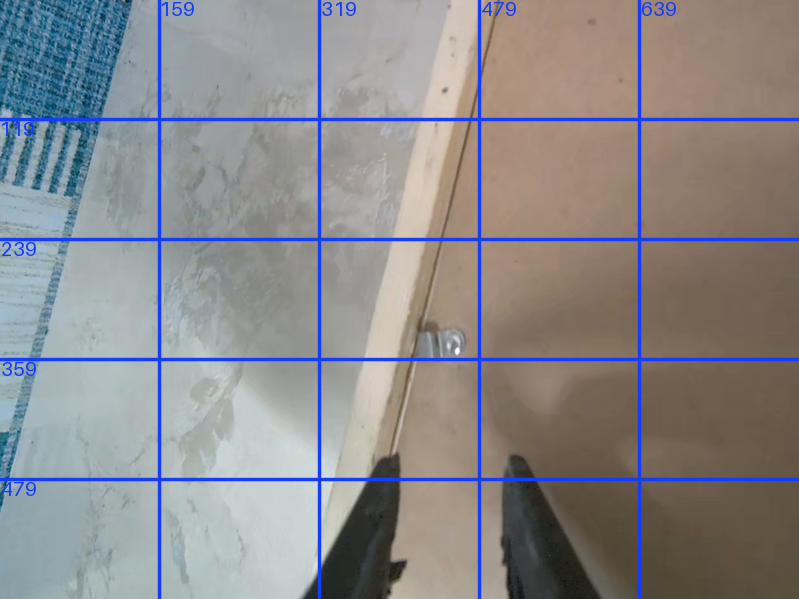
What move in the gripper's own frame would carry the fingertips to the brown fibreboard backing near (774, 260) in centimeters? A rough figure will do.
right by 7 centimeters, then up by 4 centimeters, then forward by 2 centimeters
